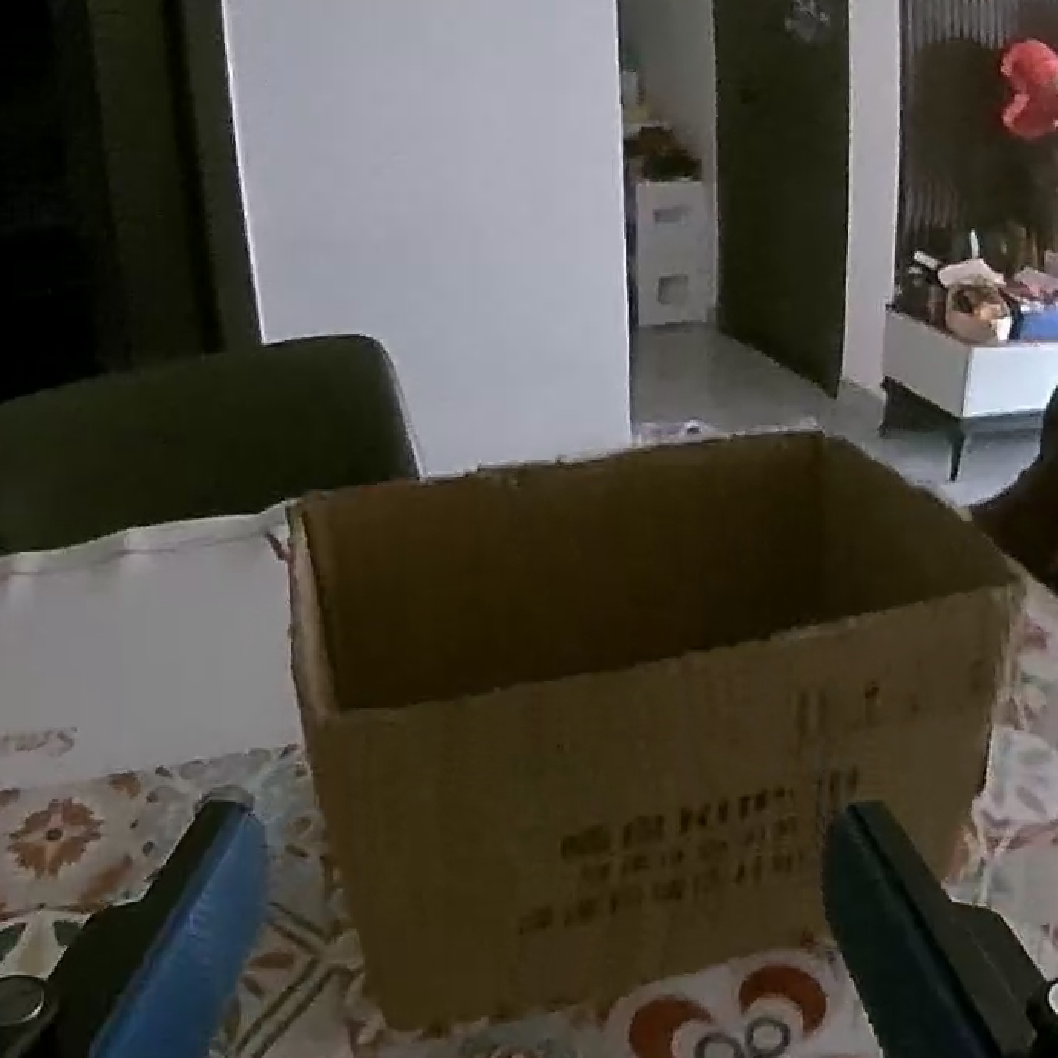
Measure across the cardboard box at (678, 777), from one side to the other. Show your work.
Physical span ≈ 20.2 cm
Edge pixels: (632, 451), (705, 963)
Span in the image = √((705 − 632)² + (963 − 451)²) = 517 px
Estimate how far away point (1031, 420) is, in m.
2.33
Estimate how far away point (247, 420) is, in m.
0.72
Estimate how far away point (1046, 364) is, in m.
2.22
